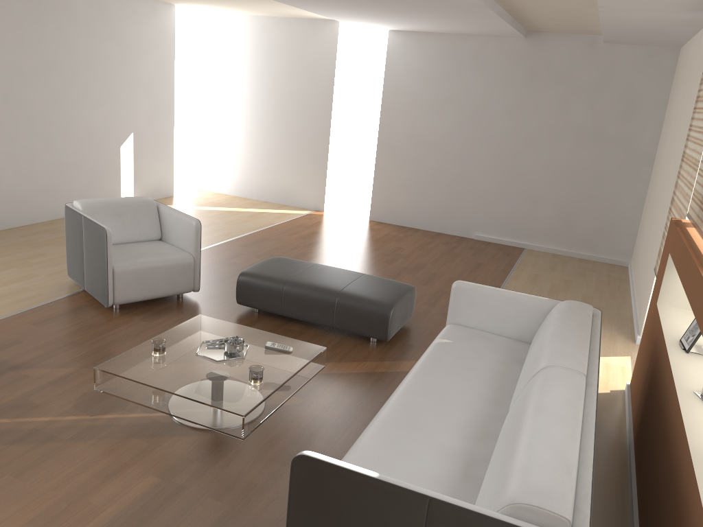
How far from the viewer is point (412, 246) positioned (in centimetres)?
732

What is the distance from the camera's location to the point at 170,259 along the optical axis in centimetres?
474

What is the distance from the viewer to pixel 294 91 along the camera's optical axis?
28.0 feet

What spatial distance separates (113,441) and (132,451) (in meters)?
0.14

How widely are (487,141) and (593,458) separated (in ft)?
19.9

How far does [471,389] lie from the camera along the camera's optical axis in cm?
310

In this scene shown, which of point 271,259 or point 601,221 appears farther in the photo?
point 601,221

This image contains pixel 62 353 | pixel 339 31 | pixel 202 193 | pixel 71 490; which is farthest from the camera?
pixel 202 193

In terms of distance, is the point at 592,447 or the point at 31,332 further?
the point at 31,332

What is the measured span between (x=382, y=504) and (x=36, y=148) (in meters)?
6.20

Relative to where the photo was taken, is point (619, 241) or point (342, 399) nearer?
point (342, 399)

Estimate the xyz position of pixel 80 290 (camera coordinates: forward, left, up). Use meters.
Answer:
(4.93, 2.19, -0.22)

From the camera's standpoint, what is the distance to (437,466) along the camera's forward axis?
2.44 metres

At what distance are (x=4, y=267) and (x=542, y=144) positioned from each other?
5950mm

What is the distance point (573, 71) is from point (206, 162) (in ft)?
17.6

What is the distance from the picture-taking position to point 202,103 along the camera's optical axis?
9.15 metres

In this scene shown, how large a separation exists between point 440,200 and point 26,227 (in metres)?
4.94

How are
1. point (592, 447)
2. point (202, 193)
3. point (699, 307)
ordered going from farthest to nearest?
point (202, 193), point (699, 307), point (592, 447)

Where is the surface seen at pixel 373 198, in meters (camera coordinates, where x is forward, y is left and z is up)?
(8.45, -0.30, 0.90)

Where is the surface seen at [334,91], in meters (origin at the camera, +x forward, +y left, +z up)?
(8.33, 0.23, 2.35)

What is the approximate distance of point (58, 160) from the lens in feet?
22.6

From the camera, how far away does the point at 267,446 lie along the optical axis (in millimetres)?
3103

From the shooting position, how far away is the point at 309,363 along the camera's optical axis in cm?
341
